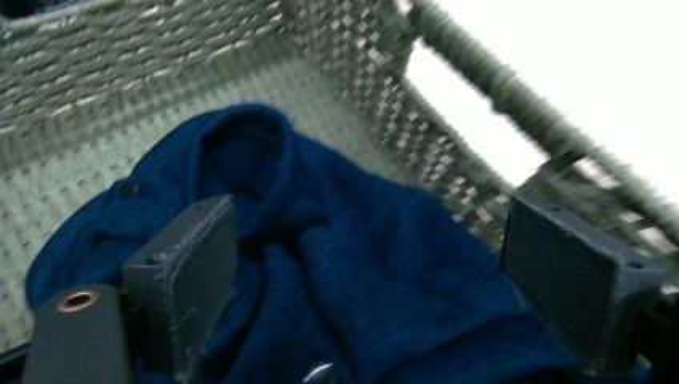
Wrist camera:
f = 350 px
> Has the spot at (508, 48) got more than 71 cm of space between it and the camera? True or false?
false
> Has the spot at (106, 132) got more than 53 cm of space between it and the camera? True or false?
false
> Has the spot at (585, 290) got more than 4 cm of space between it and the camera? True or false?
true
> Has the spot at (112, 20) got more than 10 cm of space between it and the camera? True or false?
true
> Has the spot at (295, 93) got more than 20 cm of space between it and the camera? True or false?
true
> Has the spot at (639, 47) got more than 10 cm of space between it and the camera? True or false?
true
